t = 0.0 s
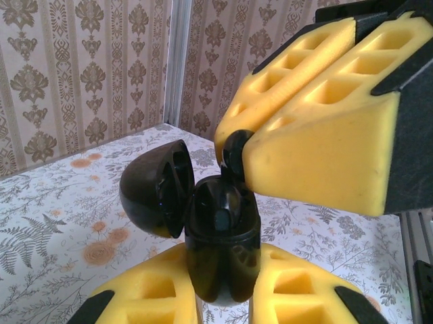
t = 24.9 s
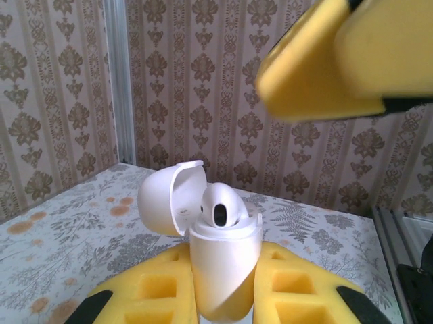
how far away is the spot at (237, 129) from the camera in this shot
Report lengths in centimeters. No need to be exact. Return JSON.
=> {"answer_cm": 71}
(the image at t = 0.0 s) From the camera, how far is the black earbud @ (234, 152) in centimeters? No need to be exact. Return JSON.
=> {"answer_cm": 7}
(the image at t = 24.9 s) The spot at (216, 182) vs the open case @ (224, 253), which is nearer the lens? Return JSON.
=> {"answer": "open case @ (224, 253)"}
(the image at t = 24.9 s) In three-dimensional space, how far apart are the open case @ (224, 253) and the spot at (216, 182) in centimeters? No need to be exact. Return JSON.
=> {"answer_cm": 73}
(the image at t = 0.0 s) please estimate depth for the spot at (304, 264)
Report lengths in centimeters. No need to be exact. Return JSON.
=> {"answer_cm": 8}
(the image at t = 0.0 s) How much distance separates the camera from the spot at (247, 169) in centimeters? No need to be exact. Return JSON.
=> {"answer_cm": 7}
